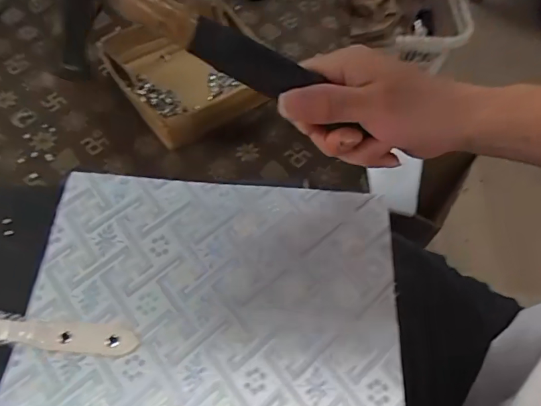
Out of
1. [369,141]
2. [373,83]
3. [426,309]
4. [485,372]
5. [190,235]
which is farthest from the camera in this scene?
[426,309]

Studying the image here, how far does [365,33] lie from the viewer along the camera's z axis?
1.035 metres

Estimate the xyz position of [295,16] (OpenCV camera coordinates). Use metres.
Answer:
(0.029, -0.212, 0.510)

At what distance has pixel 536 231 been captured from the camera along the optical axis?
3.742ft

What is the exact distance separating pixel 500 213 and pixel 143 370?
3.540 feet

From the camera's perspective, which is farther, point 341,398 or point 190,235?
point 190,235

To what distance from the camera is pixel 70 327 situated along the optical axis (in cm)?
31.4

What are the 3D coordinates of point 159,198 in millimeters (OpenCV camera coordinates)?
(-92, -3, 367)

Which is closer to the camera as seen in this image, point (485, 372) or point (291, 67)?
point (291, 67)

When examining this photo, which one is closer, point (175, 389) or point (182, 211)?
point (175, 389)

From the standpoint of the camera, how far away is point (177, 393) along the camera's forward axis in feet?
0.977

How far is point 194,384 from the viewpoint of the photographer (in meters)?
0.301

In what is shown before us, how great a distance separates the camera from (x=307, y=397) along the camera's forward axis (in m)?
0.299

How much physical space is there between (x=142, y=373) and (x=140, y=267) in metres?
0.079

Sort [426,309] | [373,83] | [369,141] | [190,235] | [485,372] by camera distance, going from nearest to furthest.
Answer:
[373,83] → [369,141] → [190,235] → [485,372] → [426,309]

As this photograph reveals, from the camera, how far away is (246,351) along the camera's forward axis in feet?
1.022

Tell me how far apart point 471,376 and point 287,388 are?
0.327 metres

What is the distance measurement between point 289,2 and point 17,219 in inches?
14.75

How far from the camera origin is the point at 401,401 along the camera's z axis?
0.969 feet

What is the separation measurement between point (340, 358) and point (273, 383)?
51mm

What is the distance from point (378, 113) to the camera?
0.284 metres

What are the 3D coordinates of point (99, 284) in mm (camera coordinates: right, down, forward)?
(-129, 62, 332)

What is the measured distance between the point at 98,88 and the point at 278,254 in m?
0.240
